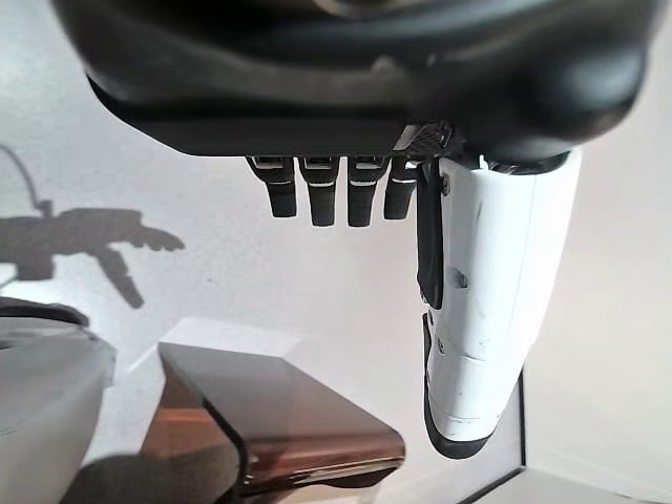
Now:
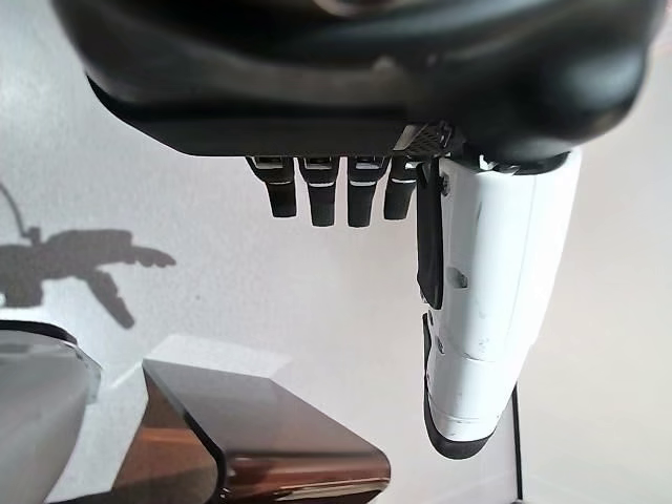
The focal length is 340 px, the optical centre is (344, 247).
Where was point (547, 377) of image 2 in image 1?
[555, 353]
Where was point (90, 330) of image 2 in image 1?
[104, 311]
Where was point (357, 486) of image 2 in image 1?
[373, 465]
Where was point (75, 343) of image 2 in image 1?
[87, 326]
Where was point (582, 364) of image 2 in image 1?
[590, 340]
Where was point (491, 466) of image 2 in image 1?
[497, 438]
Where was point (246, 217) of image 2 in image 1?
[254, 198]
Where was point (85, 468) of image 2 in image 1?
[107, 447]
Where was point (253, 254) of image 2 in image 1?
[262, 235]
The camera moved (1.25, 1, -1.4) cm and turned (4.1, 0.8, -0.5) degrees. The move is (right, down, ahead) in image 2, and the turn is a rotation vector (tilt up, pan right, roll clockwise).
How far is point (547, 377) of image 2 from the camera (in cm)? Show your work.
Match in image 1: (555, 353)
Lens distortion: small
With the camera's turn undone = (555, 353) rotated by (-4.1, -0.8, 0.5) degrees = (553, 381)
Shift in x = 553 - 547 = 6 px, too small to triangulate
Depth by eye ≈ 138.8 cm
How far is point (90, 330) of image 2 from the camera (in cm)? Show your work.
Match in image 1: (104, 311)
Lens distortion: small
With the camera's turn undone = (104, 311) rotated by (-4.1, -0.8, 0.5) degrees = (92, 335)
Shift in y = 335 - 330 = 5 px, too small to triangulate
Depth by eye ≈ 55.0 cm
